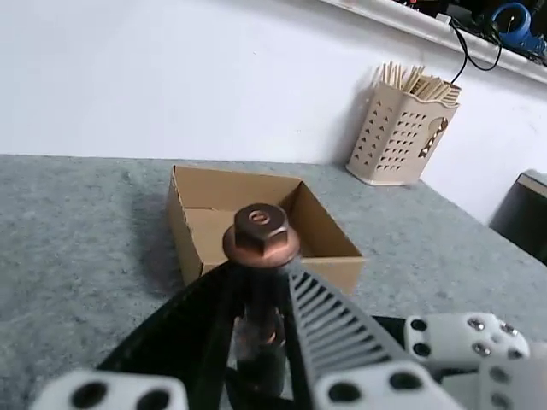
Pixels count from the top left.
Find which of the spot at (159, 151) and the spot at (98, 390) lies farther from the camera.
(1) the spot at (98, 390)
(2) the spot at (159, 151)
2
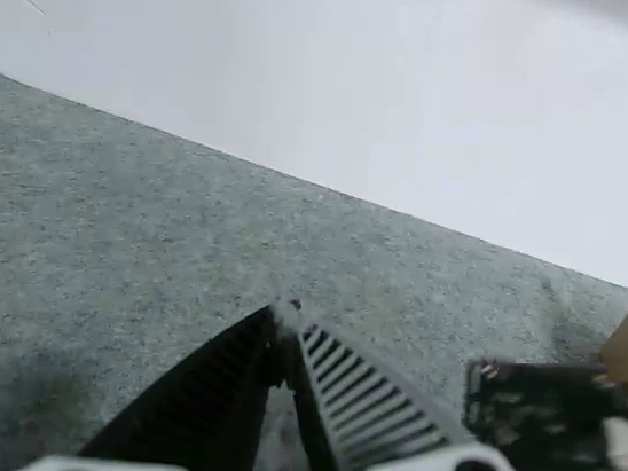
Find which of the spot at (242, 197) and the spot at (221, 374) lies farther from the camera.
(1) the spot at (221, 374)
(2) the spot at (242, 197)
2
